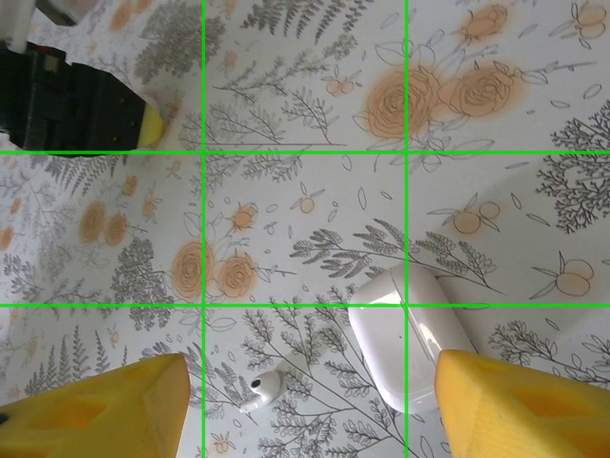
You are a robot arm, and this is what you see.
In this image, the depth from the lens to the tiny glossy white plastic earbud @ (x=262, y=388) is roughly 7.6 inches.
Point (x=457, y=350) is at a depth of 3.5 inches.
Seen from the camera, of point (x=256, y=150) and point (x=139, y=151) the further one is point (x=139, y=151).
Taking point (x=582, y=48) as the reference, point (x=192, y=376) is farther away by 2.8 inches.
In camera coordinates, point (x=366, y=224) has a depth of 7.9 inches.
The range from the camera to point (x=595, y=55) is 6.4 inches.
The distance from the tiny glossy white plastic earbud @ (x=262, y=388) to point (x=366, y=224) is 4.0 inches.
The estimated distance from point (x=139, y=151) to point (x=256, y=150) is 5.4 inches.
